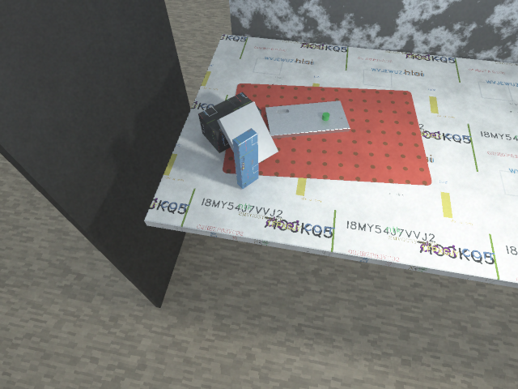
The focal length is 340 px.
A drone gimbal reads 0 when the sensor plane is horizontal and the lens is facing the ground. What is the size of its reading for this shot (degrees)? 33
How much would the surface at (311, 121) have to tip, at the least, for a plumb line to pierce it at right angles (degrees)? 0
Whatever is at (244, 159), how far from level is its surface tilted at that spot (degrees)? 90
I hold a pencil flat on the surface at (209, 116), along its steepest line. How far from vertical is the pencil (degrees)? 90
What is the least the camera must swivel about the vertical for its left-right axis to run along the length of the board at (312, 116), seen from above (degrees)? 7
